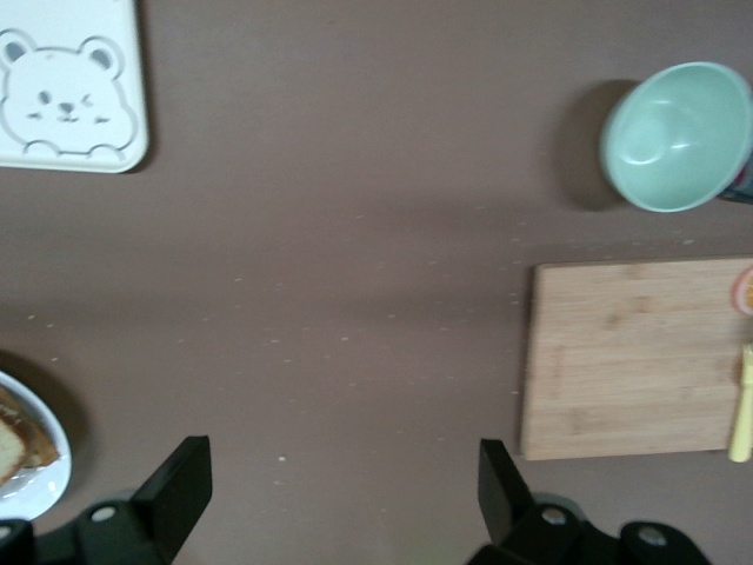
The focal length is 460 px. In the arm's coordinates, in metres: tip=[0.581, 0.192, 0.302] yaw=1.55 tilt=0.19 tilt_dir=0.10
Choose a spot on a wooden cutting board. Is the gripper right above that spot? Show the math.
Wooden cutting board: at (637, 341)
Spot straight below the gripper: (357, 251)
Error right in the picture ≈ 0.295 m
Error up in the picture ≈ -0.101 m
Picture right, in the arm's axes = (cos(yaw), sin(yaw)) = (cos(1.55), sin(1.55)) = (0.021, 1.000)
Picture up, in the arm's axes = (-sin(yaw), cos(yaw)) = (-1.000, 0.021)
Move = error right * picture right + error up * picture up = 0.295 * (0.021, 1.000) + (-0.101) * (-1.000, 0.021) = (0.107, 0.293) m
New position = tip + move = (0.581, 0.192) + (0.107, 0.293) = (0.688, 0.485) m
Length of the move = sqrt(0.107^2 + 0.293^2) = 0.312 m
Lined up (within 0.02 m)? 0.312 >= 0.02, so no
